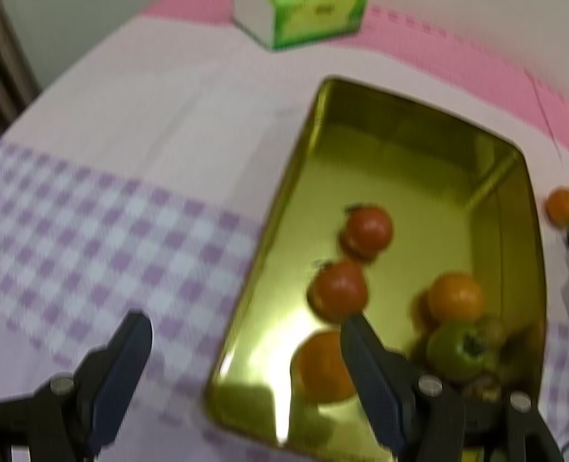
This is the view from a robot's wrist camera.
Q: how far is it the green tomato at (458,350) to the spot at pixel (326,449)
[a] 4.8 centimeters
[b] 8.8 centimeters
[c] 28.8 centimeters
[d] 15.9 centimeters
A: b
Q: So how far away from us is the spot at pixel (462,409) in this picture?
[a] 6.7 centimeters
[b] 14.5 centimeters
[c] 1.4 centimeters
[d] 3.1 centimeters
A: a
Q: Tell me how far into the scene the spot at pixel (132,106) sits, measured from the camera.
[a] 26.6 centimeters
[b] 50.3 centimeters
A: a
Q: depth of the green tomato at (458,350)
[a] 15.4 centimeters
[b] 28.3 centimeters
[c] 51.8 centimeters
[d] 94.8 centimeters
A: a
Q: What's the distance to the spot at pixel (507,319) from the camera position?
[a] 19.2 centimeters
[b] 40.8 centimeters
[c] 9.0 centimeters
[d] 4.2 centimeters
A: a
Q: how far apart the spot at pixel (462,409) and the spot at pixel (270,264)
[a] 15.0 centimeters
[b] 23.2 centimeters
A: a
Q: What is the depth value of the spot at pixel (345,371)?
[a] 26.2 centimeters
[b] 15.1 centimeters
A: b
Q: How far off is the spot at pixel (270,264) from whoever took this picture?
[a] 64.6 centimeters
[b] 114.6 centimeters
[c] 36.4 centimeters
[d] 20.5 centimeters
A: d
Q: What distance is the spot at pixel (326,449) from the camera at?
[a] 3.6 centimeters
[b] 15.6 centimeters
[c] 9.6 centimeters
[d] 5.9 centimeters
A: b
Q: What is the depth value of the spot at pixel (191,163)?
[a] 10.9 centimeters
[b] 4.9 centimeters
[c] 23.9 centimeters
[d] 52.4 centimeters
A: c
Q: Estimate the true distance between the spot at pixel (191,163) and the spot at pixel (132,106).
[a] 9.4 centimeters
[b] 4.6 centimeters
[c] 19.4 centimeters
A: a
